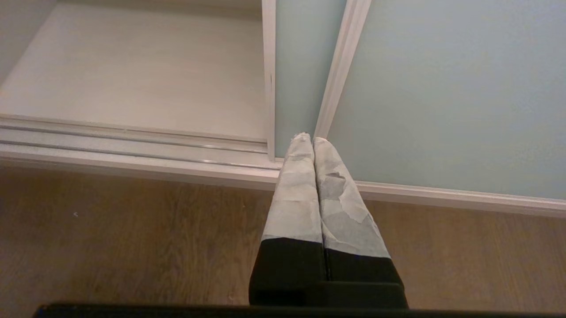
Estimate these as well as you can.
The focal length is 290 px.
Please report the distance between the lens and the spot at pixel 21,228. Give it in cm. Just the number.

65.3

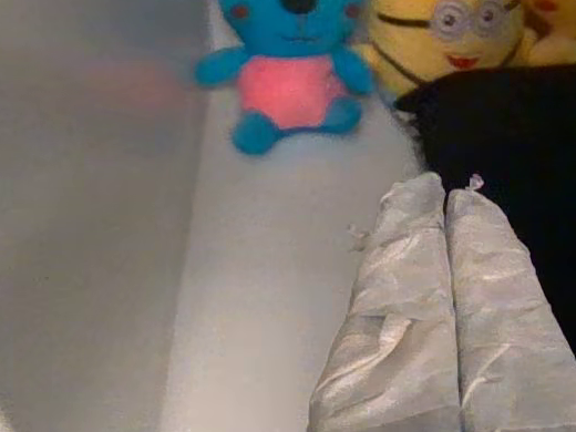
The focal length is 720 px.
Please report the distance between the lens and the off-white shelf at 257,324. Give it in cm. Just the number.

49.6

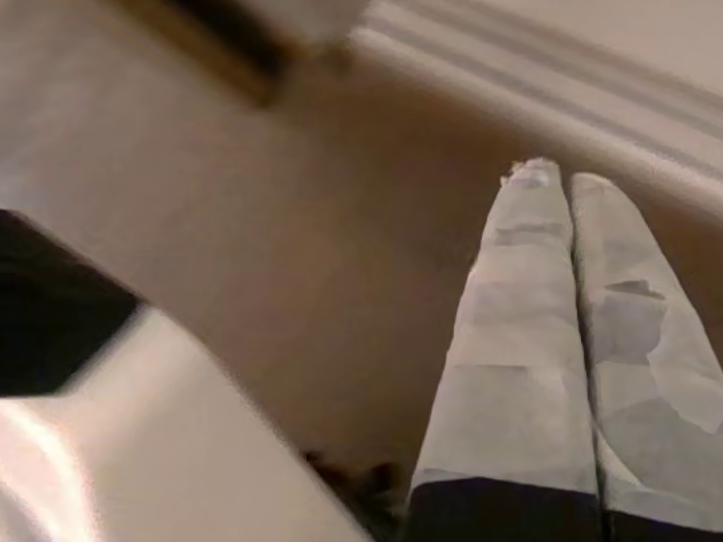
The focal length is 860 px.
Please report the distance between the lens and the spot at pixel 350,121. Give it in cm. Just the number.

110.9

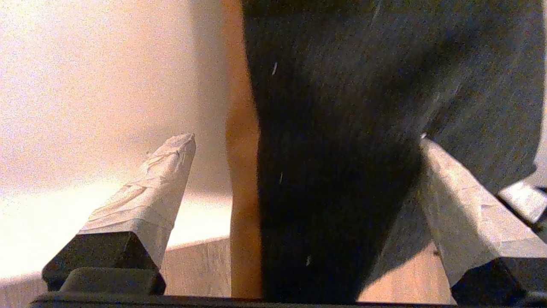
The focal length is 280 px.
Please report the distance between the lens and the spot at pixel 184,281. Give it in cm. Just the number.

66.3

